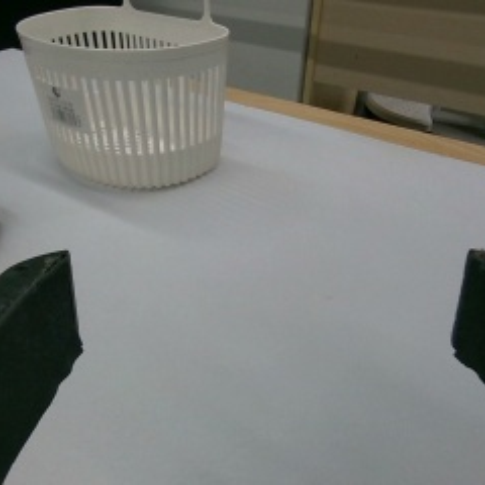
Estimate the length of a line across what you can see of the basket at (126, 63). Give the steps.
True span: about 13.1 cm
Edges: (37, 93), (223, 93)
Span in pixels = 223 - 37 = 186 px
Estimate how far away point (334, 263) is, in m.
0.26
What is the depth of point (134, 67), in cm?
26.7
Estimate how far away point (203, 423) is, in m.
0.18
